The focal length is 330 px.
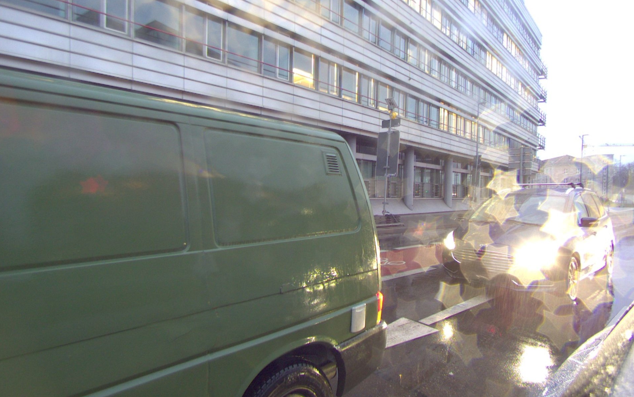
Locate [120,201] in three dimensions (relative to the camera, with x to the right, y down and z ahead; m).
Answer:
(-0.66, 0.01, 1.10)

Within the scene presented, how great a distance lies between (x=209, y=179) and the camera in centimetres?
130

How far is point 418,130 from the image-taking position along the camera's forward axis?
20.7m

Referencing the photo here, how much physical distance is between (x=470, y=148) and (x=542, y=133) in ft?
83.9

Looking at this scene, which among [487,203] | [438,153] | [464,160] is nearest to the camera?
[487,203]

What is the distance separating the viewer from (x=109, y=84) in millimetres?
1287

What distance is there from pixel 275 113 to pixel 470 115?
92.7 feet

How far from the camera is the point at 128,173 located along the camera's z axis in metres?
1.14

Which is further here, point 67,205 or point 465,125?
point 465,125

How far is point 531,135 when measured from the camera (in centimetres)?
4004

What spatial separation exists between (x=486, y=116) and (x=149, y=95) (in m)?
31.9

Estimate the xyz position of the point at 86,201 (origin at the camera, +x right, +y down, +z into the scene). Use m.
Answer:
(-0.72, 0.01, 1.02)

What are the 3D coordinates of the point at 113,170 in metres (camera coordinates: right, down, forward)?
(-0.68, -0.09, 1.10)

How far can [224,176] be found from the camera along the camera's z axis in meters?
1.50

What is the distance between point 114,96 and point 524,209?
757cm

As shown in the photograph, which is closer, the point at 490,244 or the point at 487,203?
the point at 490,244

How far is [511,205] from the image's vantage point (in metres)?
7.97

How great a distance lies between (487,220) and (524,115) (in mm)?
39435

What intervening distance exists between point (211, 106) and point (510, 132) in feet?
126

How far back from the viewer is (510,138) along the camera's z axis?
34.7 m

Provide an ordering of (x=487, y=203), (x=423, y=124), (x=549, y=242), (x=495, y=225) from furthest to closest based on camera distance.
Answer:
(x=423, y=124), (x=487, y=203), (x=495, y=225), (x=549, y=242)

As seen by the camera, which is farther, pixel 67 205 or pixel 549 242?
pixel 549 242

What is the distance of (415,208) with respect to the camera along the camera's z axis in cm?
2162
